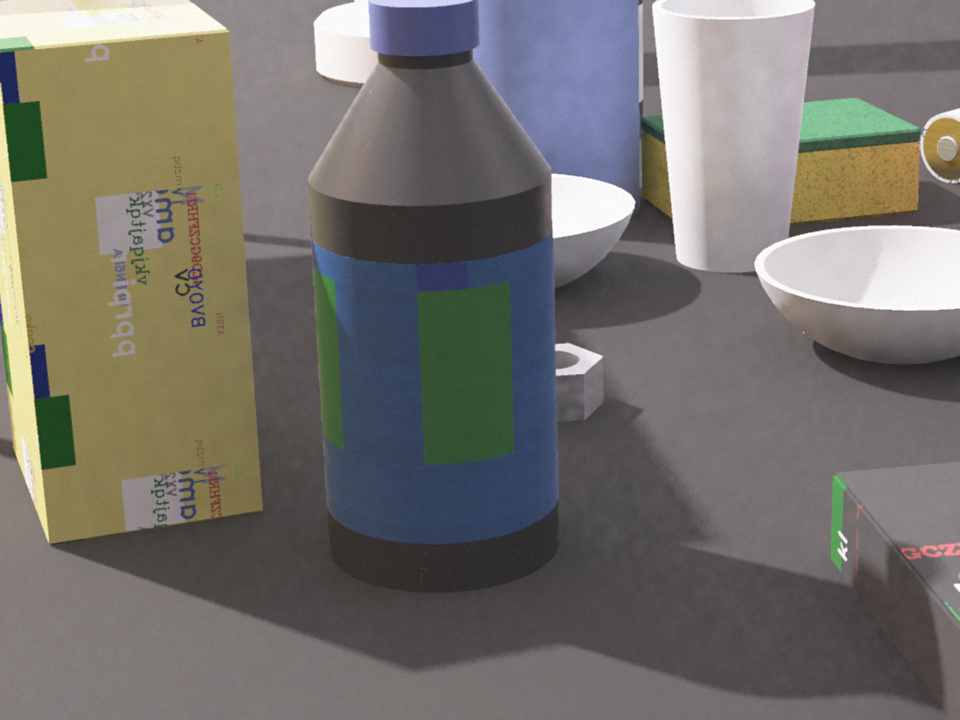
Depth reading at the bowl at x=875, y=280? Roughly is fine. Approximately 818 millimetres
So how far away from us is the surface at x=394, y=434 in this picture? Roughly is fine. Approximately 582 millimetres
What depth would a depth sensor at the camera report for the cup at x=731, y=123? Roughly is fine. Approximately 849 millimetres
